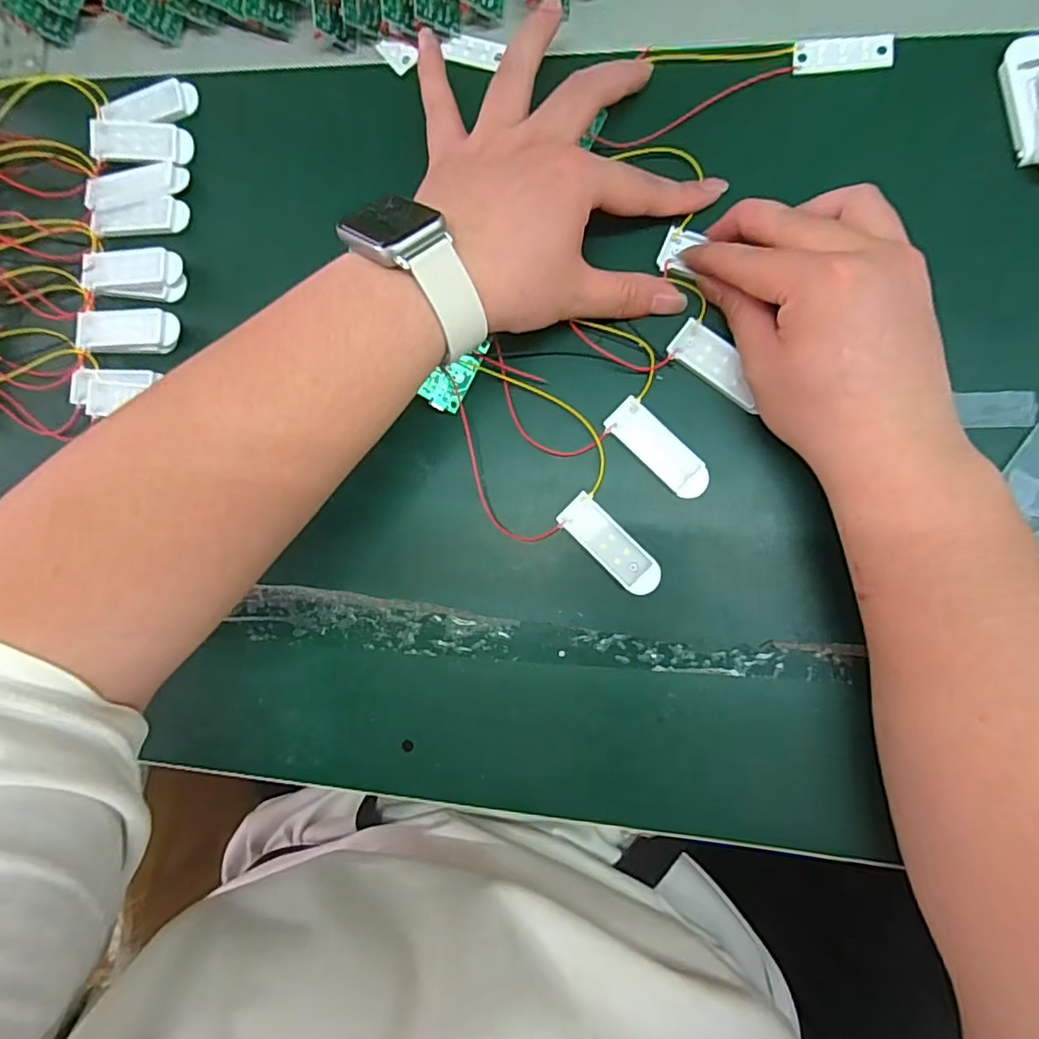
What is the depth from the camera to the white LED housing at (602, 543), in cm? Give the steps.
Edge pixels: (568, 504), (655, 590)
True size across the line of sight ≈ 6.1 cm
Size in the image = √((655 − 568)² + (590 − 504)²) = 122 px
Focal length ≈ 590 px
Distance = focal length × true size / size in the image = 590 × 6.1 / 122 = 29.5 cm
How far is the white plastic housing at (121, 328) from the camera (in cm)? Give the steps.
Edge pixels: (75, 331), (180, 331)
True size across the line of sight ≈ 5.9 cm
Size in the image = 180 − 75 = 105 px
Distance = focal length × true size / size in the image = 590 × 5.9 / 105 = 33.2 cm
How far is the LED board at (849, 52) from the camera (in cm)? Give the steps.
Edge pixels: (792, 58), (894, 52)
True size across the line of sight ≈ 5.1 cm
Size in the image = √((894 − 792)² + (58 − 52)²) = 102 px
Distance = focal length × true size / size in the image = 590 × 5.1 / 102 = 29.5 cm
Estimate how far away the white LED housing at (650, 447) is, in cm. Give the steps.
Edge pixels: (615, 409), (704, 493)
True size across the line of sight ≈ 6.1 cm
Size in the image = √((704 − 615)² + (493 − 409)²) = 122 px
Distance = focal length × true size / size in the image = 590 × 6.1 / 122 = 29.5 cm
